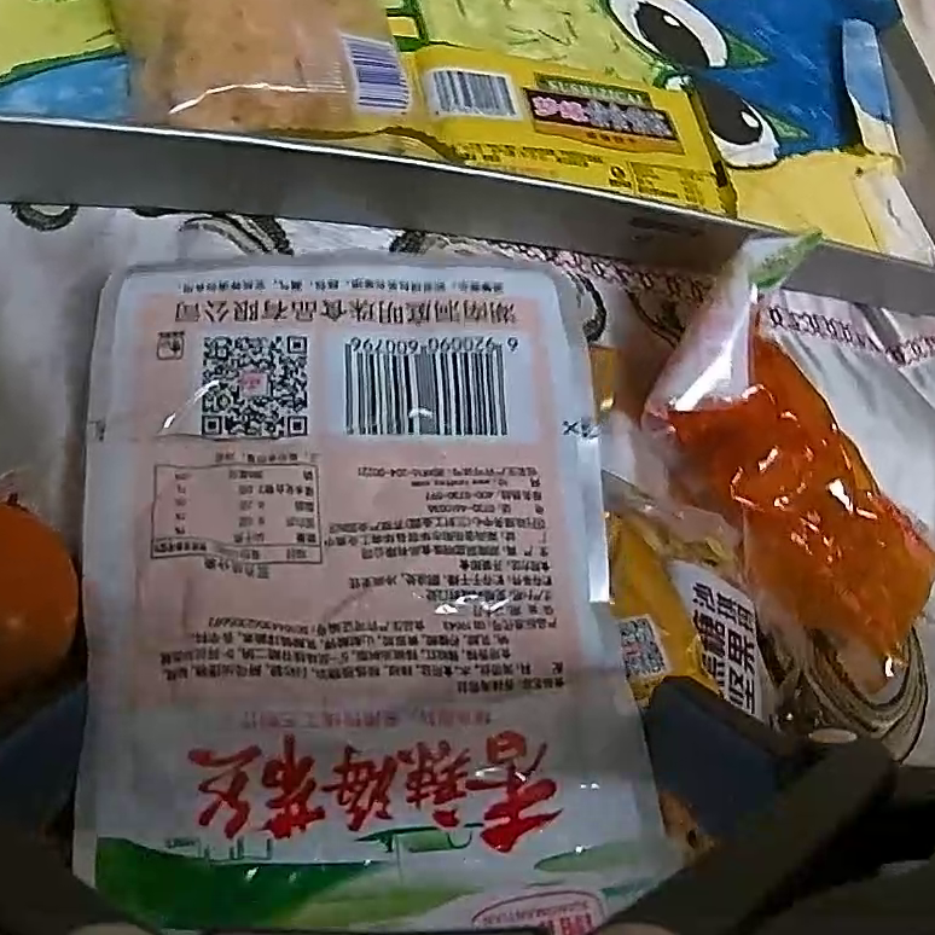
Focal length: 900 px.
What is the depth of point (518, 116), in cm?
23.4
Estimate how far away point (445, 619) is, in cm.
14.8
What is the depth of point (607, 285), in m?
0.243
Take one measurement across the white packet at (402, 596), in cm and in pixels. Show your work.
Actual size ≈ 9.1 cm
Endpoints: (84, 588), (606, 602)
Size in the image = √((606 - 84)² + (602 - 588)²) = 522 px
